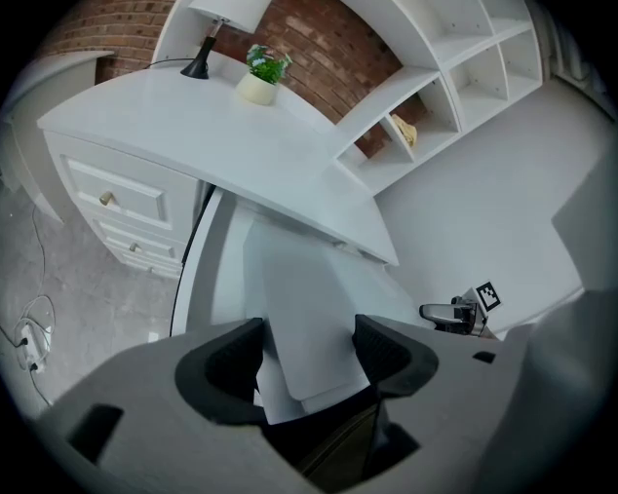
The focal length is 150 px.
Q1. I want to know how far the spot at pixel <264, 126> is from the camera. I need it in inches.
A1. 12.1

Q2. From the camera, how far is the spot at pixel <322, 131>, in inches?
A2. 22.6

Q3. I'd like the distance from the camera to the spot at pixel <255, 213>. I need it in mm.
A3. 336

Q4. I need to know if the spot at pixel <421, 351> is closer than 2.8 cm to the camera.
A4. no

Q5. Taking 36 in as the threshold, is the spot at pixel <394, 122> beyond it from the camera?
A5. no

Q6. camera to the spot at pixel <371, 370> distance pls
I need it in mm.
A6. 65

